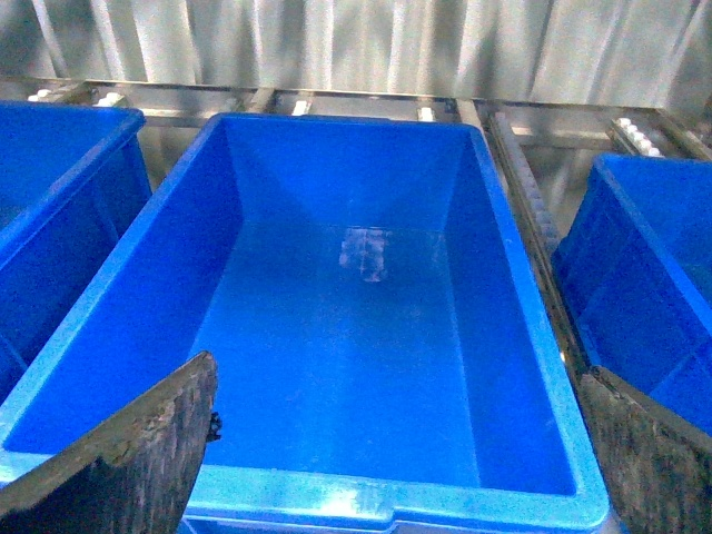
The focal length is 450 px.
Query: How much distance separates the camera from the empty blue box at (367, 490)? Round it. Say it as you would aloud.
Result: nine inches
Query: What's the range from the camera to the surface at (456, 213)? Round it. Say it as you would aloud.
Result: twenty-four inches
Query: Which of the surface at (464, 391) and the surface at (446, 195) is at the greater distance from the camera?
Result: the surface at (446, 195)
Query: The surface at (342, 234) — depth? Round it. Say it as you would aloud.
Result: twenty-seven inches
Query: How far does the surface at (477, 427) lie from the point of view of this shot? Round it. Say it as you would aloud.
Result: seventeen inches
